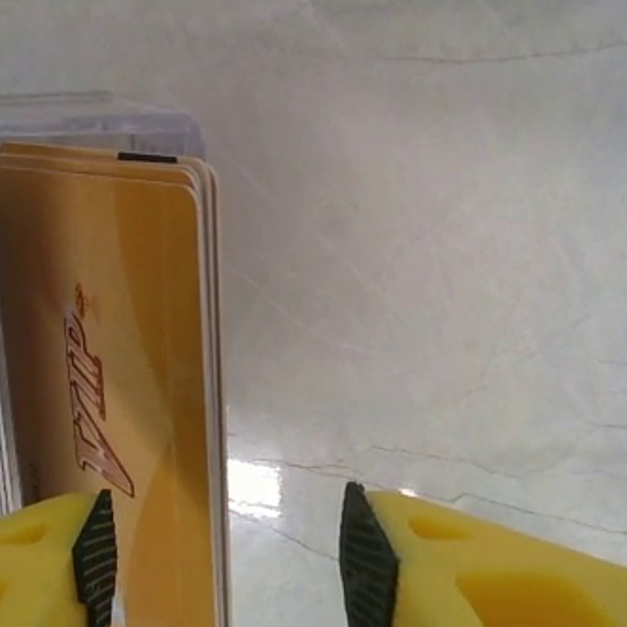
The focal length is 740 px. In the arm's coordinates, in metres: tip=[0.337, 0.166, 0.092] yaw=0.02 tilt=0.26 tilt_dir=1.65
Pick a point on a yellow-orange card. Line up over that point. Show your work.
Yellow-orange card: at (97, 250)
Spot straight below the gripper: (228, 514)
Offset right in the image ≈ -0.017 m
Offset up in the image ≈ 0.033 m
Image right, in the arm's axes = (cos(yaw), sin(yaw)) = (cos(0.02), sin(0.02)) = (1.000, 0.020)
Image up, in the arm's axes = (-sin(yaw), cos(yaw)) = (-0.020, 1.000)
Move = offset right × image right + offset up × image up = -0.017 × (1.000, 0.020) + 0.033 × (-0.020, 1.000) = (-0.018, 0.033) m
New position = tip + move = (0.337, 0.166) + (-0.018, 0.033) = (0.319, 0.199) m
Distance to move = √((-0.018)² + 0.033²) = 0.038 m
Lined up before the move (within 0.02 m)? 0.038 ≥ 0.02, so no
